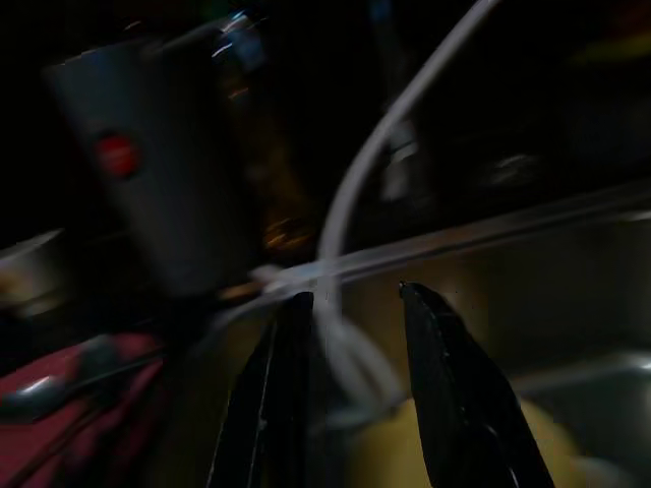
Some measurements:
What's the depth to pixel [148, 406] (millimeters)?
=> 265
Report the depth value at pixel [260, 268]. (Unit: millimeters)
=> 438
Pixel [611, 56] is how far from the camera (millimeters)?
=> 366
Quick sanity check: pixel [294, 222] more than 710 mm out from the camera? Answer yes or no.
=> no
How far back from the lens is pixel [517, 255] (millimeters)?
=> 377
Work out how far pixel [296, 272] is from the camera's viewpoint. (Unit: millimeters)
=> 437
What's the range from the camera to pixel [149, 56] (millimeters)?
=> 332
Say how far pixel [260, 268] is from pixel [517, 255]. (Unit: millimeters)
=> 257
